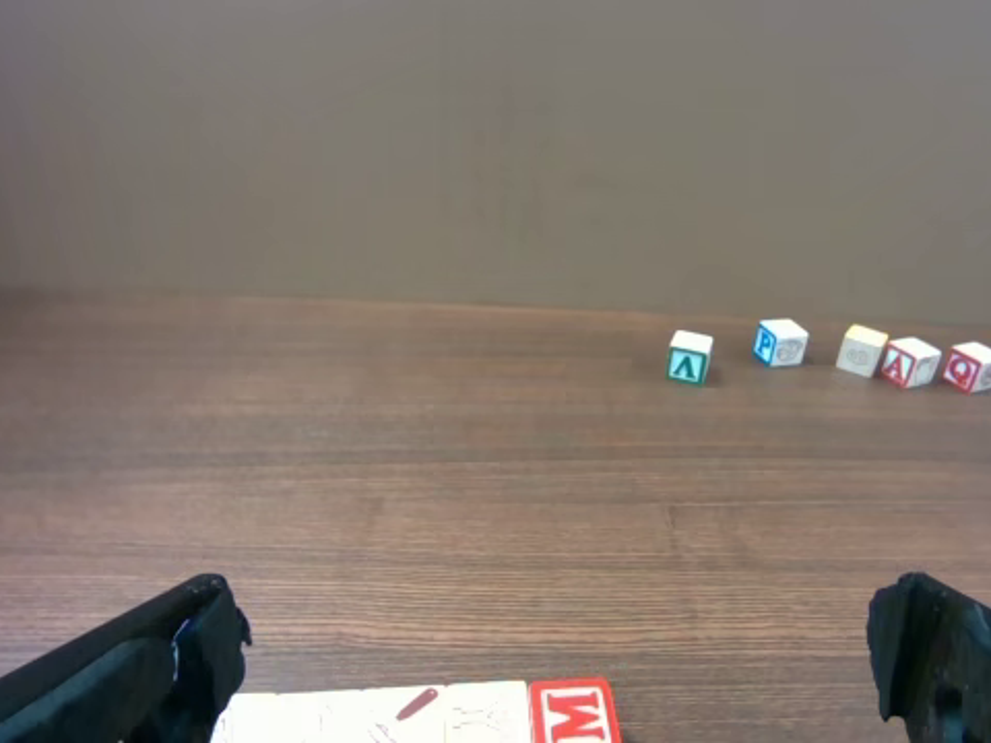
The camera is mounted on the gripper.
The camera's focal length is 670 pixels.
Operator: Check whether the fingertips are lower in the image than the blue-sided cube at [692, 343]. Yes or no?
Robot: Yes
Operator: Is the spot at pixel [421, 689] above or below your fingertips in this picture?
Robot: Below
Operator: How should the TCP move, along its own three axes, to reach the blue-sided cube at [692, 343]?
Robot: 3.7 inches to the right / 5.2 inches down / 15.5 inches forward
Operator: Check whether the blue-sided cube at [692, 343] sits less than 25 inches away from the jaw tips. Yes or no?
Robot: Yes
